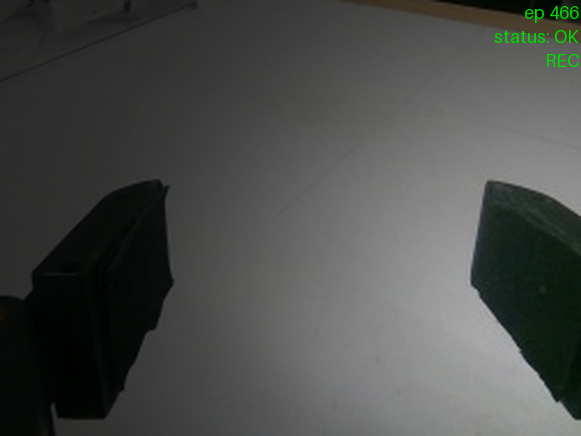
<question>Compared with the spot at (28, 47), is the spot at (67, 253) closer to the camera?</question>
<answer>yes</answer>
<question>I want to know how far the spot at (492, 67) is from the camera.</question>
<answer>34.1 centimetres</answer>
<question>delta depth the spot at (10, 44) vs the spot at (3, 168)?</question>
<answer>7.4 centimetres</answer>
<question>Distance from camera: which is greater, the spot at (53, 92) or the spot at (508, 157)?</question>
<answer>the spot at (53, 92)</answer>
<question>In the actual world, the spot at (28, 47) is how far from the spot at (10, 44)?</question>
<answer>1.4 centimetres</answer>
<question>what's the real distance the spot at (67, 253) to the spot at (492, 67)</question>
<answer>33.6 centimetres</answer>
